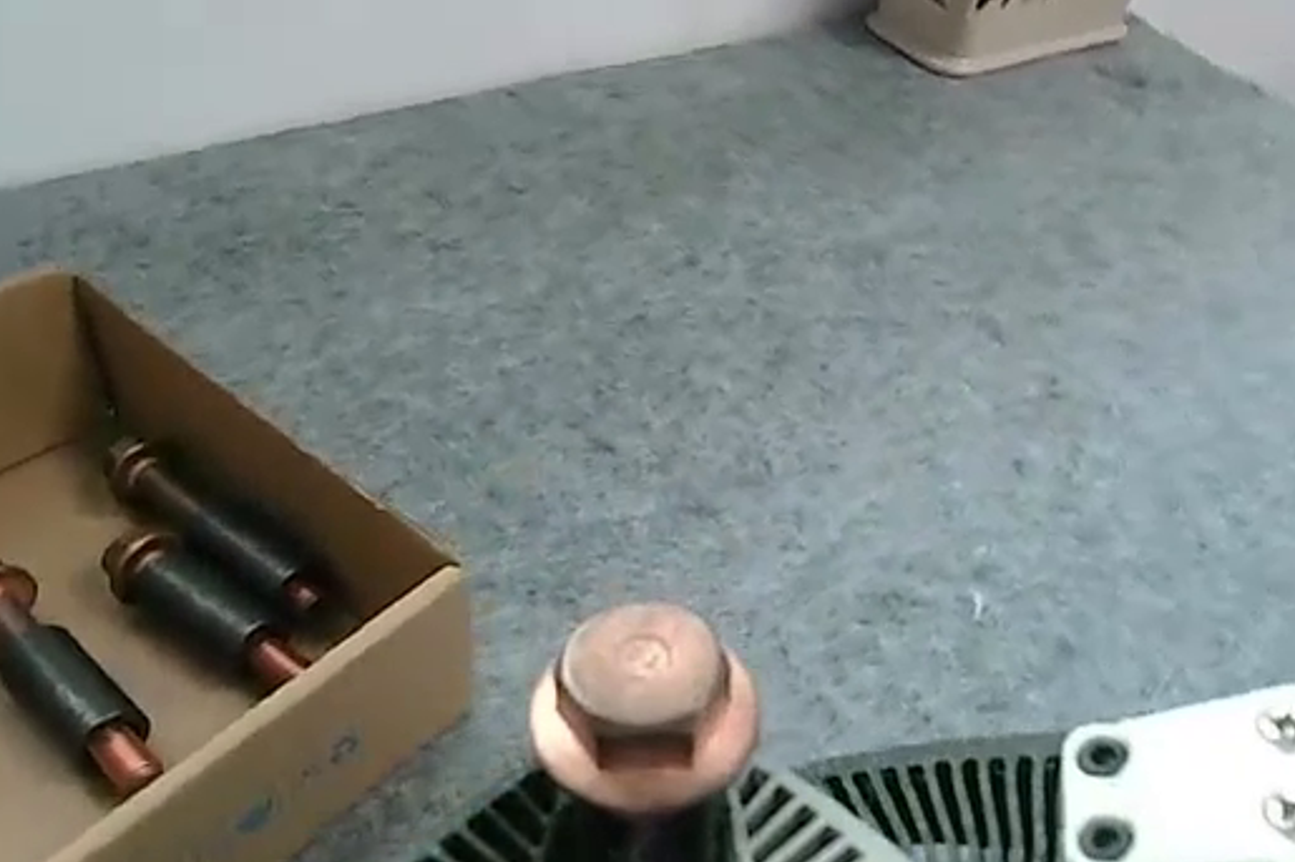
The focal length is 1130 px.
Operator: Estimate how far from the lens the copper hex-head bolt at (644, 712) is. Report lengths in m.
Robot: Close to 0.102 m.
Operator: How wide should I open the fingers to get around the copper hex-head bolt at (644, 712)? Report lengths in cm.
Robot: 1.9 cm wide.
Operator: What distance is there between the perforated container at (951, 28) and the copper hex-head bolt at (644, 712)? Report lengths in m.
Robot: They're about 0.517 m apart.
